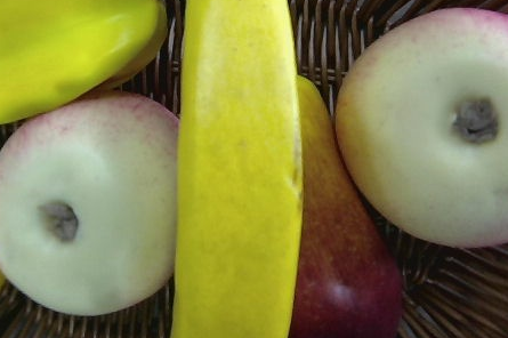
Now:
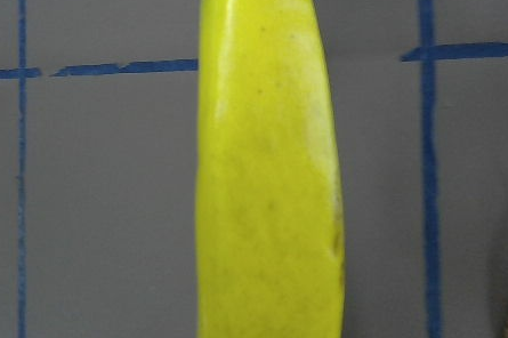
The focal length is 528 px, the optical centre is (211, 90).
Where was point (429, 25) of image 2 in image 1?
out of view
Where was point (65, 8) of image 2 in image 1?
out of view
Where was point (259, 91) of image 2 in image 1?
moved
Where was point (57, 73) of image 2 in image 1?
out of view
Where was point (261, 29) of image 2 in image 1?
moved
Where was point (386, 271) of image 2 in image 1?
out of view
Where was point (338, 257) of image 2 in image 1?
moved
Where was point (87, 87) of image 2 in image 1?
out of view
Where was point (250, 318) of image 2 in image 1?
moved
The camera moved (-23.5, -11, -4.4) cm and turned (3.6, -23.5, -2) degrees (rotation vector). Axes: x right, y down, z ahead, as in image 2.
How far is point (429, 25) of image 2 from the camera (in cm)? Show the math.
Match in image 1: out of view, so can't triangulate
Depth ≈ 37.0 cm
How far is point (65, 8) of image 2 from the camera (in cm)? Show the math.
Match in image 1: out of view, so can't triangulate
Depth ≈ 53.1 cm
